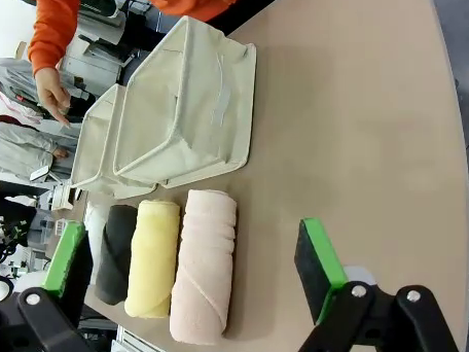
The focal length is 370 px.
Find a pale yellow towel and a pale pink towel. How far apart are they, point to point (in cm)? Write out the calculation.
Pale yellow towel: pixel (157, 217), depth ≈ 64.0 cm
Pale pink towel: pixel (204, 278), depth ≈ 46.9 cm
Offset in the image plane ≈ 9.1 cm
Depth offset = 64.0 - 46.9 = 17.1 cm
Total distance = sqrt(offset in the image plane^2 + depth offset^2) = sqrt(9.1^2 + 17.1^2) = 19.4 cm
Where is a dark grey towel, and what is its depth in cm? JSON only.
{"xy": [121, 221], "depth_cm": 78.7}
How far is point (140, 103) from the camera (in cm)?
78.0
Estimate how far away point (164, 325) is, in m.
0.616
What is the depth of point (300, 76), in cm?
49.9
